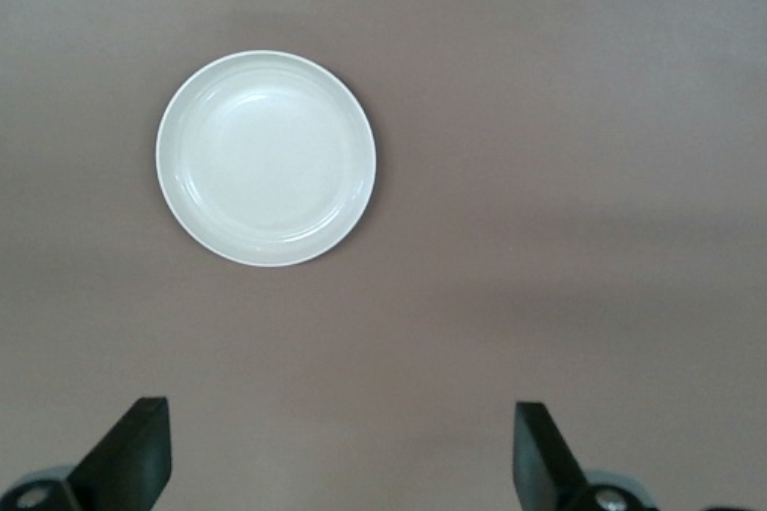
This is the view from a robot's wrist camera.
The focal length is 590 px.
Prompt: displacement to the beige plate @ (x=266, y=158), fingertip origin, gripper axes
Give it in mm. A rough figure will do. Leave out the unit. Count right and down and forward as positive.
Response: [-98, -54, 398]

